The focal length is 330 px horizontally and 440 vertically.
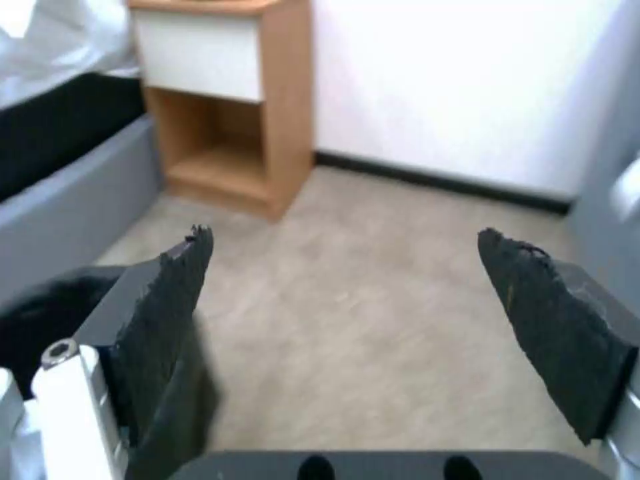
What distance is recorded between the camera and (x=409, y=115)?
1023 mm

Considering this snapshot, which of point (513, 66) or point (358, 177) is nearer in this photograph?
point (513, 66)

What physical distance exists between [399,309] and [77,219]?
0.80 meters

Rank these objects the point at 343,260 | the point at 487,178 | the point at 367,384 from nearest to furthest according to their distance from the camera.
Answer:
the point at 367,384, the point at 343,260, the point at 487,178

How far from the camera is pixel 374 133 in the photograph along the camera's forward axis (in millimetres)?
1084

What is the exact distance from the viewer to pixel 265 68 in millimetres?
799

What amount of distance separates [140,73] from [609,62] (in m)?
1.26

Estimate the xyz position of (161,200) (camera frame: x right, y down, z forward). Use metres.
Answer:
(-0.518, -0.100, 1.051)

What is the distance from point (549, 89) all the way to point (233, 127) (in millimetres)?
1013

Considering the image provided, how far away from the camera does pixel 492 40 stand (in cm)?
86.9

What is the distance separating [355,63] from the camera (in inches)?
39.83

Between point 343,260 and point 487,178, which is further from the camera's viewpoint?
point 487,178

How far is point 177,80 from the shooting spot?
2.855ft

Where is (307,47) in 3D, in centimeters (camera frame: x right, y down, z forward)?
(-4.2, -45.1, 100.1)

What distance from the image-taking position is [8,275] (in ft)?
2.23

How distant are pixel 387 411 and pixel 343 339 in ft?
0.49

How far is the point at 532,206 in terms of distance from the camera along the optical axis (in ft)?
3.31

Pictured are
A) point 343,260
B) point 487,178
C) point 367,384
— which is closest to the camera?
point 367,384

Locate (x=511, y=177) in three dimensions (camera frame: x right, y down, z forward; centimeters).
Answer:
(58.4, -14.9, 99.3)

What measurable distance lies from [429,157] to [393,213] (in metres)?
0.20

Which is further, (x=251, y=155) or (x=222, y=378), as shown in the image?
(x=251, y=155)

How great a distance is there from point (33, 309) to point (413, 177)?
99.7 centimetres

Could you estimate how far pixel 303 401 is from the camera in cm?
60.4
